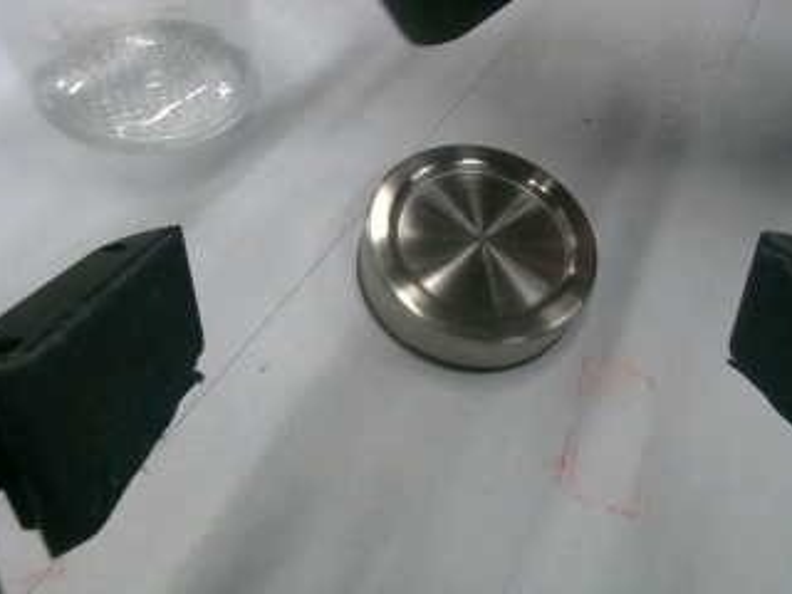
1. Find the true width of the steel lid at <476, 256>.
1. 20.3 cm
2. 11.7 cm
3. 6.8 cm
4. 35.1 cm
3
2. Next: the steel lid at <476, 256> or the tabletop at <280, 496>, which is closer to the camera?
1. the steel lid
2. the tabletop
2
